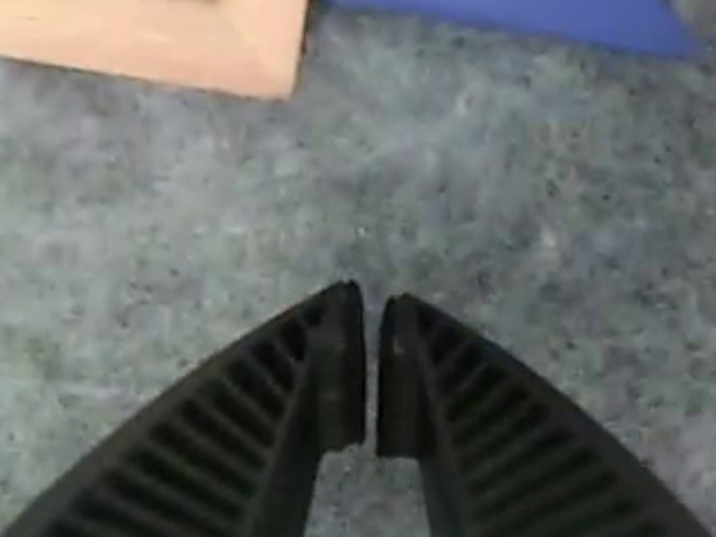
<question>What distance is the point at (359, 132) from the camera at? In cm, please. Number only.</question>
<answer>13.0</answer>
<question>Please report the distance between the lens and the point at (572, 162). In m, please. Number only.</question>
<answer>0.133</answer>
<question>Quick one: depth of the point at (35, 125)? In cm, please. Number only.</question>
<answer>12.8</answer>
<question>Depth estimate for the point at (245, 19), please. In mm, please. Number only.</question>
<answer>118</answer>
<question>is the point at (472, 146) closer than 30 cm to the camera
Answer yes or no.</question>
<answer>Yes</answer>
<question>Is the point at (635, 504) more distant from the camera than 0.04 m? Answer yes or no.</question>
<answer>Yes</answer>
